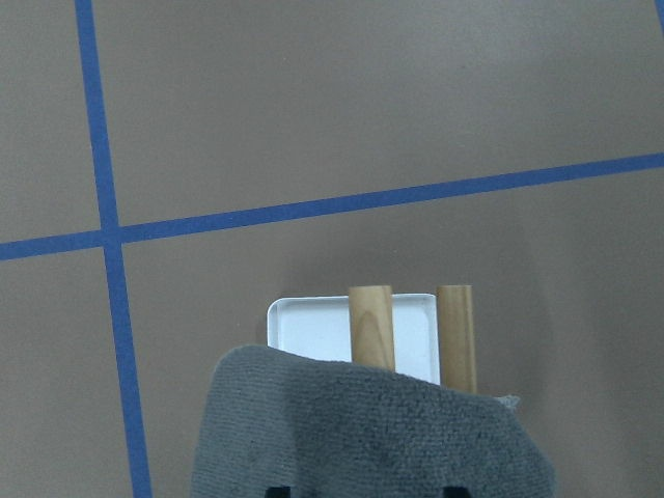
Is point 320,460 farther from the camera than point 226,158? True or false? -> false
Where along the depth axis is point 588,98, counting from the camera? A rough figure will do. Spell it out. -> thirty-three centimetres
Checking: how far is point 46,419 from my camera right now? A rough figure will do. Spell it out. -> twenty-seven centimetres
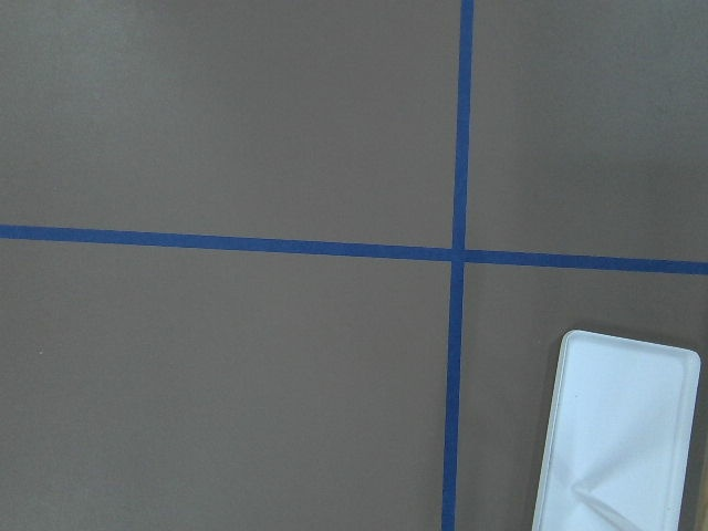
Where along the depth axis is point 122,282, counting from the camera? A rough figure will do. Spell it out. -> thirty-eight centimetres
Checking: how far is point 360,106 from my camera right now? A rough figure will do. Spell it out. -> forty centimetres
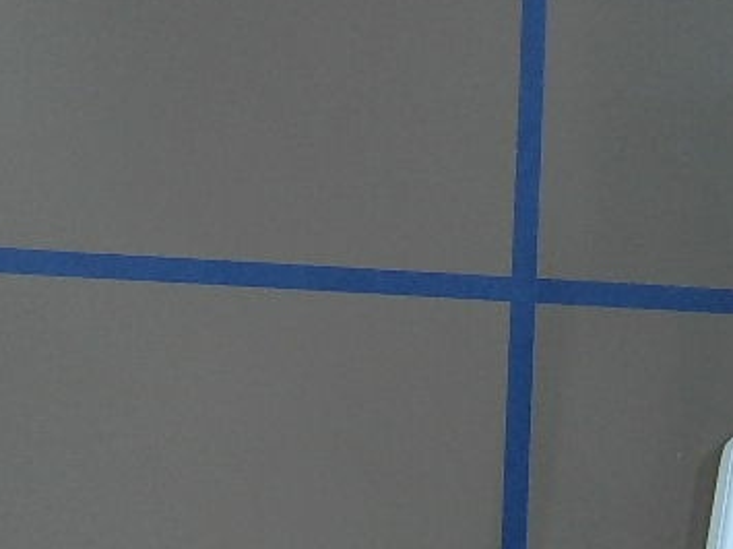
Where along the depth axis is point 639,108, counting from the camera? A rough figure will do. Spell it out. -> forty centimetres
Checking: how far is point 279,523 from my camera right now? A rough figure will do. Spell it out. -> thirty-seven centimetres
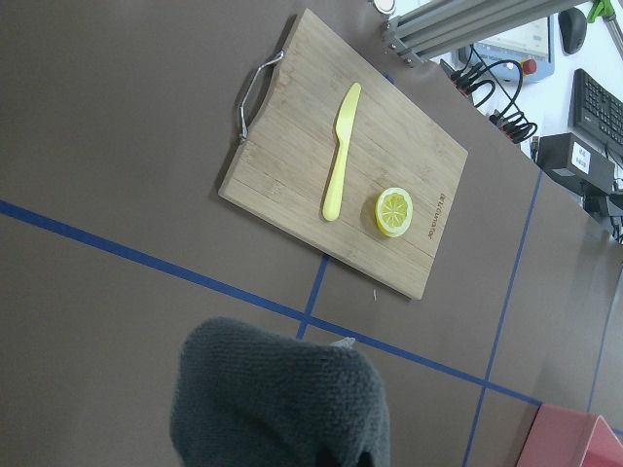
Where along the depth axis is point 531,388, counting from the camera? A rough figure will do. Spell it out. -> eighty-three centimetres
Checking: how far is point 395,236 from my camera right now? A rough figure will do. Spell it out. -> fifty-eight centimetres
